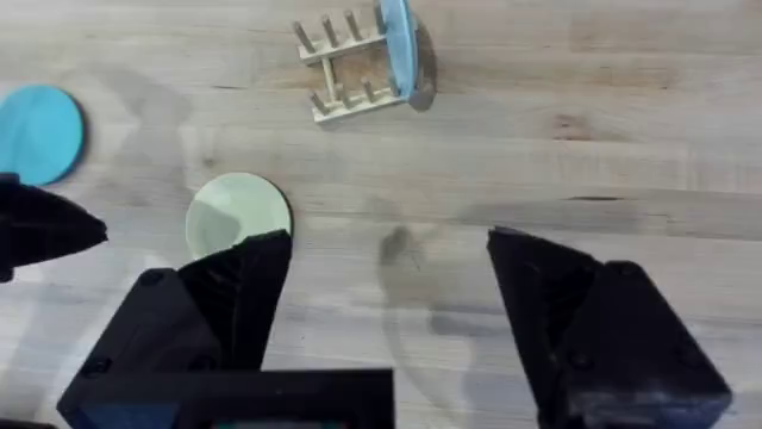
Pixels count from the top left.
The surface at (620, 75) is 0.0 centimetres above the table.
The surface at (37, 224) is 22.2 centimetres above the table.
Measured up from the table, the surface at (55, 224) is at 21.2 centimetres.
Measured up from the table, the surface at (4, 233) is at 23.7 centimetres.
